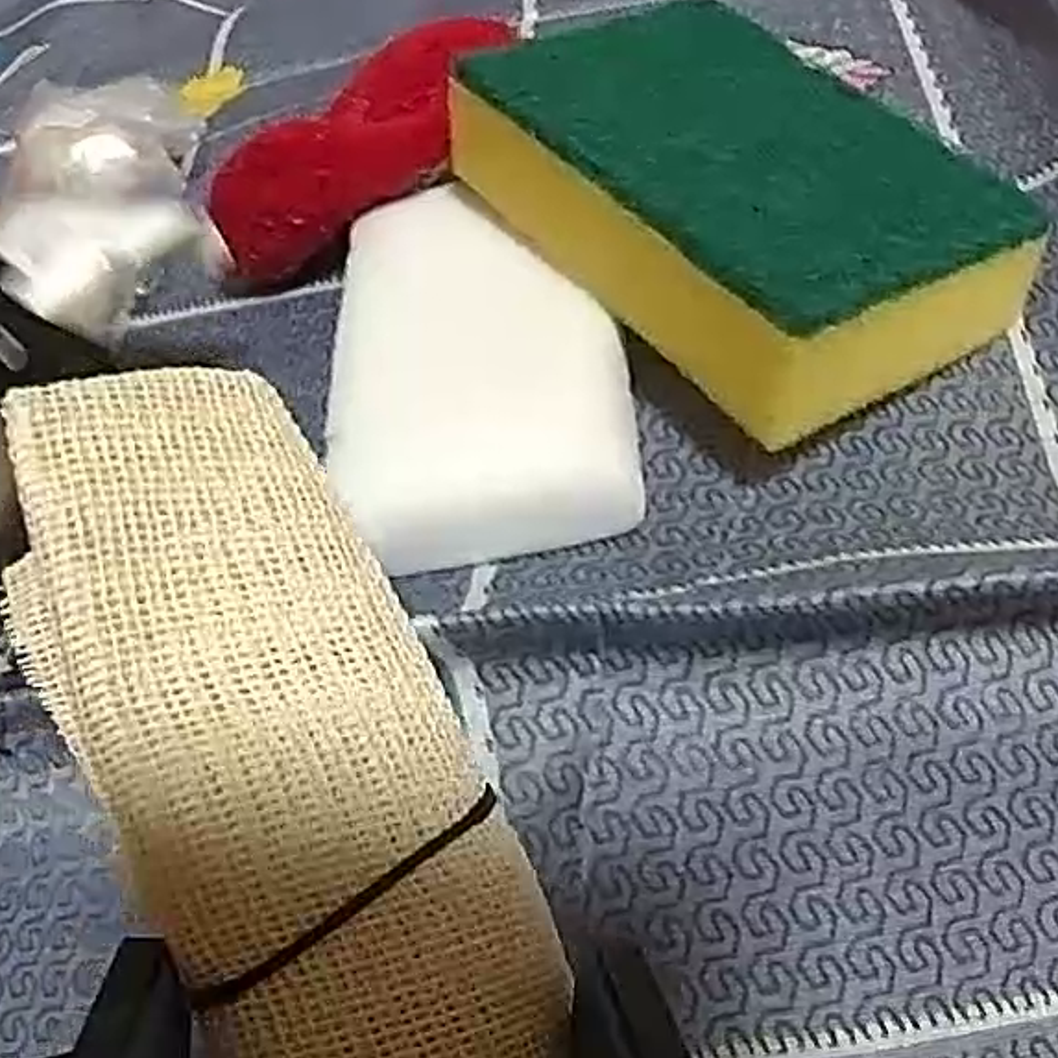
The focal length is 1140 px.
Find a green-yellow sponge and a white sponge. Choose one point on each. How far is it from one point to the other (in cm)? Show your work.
Green-yellow sponge: pixel (802, 248), depth ≈ 16.3 cm
White sponge: pixel (482, 390), depth ≈ 20.2 cm
Difference across the image ≈ 5.1 cm
Depth difference = 20.2 - 16.3 = 3.9 cm
Total distance = √(difference across the image² + depth difference²) = √(5.1² + 3.9²) = 6.4 cm
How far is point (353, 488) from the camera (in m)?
0.202
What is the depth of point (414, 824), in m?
0.123
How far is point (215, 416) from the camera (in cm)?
13.8
